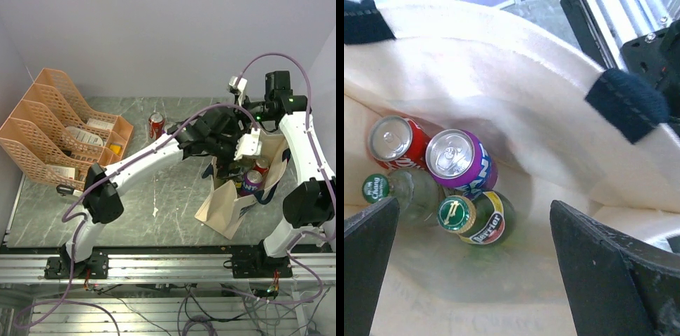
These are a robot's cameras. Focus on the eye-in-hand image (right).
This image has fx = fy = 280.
The lateral shift required before the jaws line up with the red coca-cola can located at (396,141) is 0.094m left.
Measured sideways from the fingers, the position of the chang bottle located at (392,191) is 0.076m left.
Only counting the approach direction, the purple fanta can located at (457,158) is forward of the fingertip plane by 0.114m.
To line up with the purple fanta can located at (457,158), the gripper must shift left.
Along the camera's viewing axis, the chang bottle located at (392,191) is 0.246m out.
The approach depth from the fingertips to the red coca-cola can located at (396,141) is about 0.144m.
